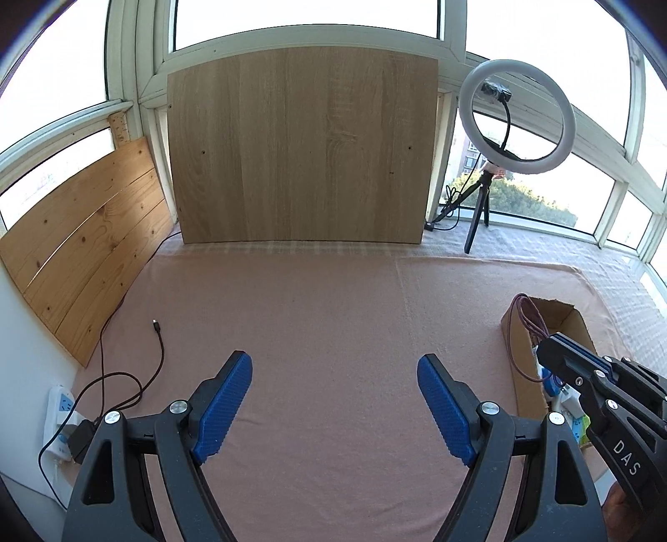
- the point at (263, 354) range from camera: 34.0 cm
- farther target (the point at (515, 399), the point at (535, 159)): The point at (535, 159)
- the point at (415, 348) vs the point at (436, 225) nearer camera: The point at (415, 348)
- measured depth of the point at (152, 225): 49.8 cm
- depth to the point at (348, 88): 37.1 cm
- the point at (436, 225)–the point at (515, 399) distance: 46.1 cm
